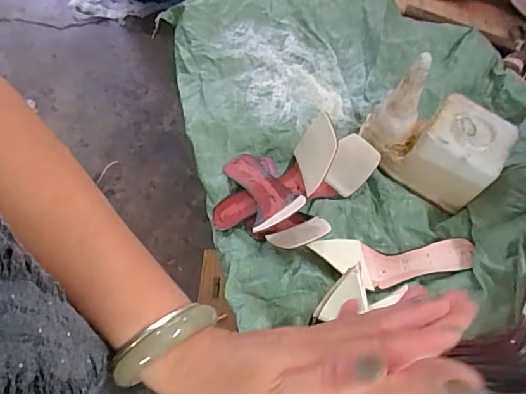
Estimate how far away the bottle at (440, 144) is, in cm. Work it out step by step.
Edges: (388, 94), (493, 183)
Real span ≈ 20.5 cm
Span in pixels = √((493 − 388)² + (183 − 94)²) = 138 px
Focal length ≈ 460 px
Depth = focal length × real span / span in pixels = 460 × 20.5 / 138 = 68.3 cm
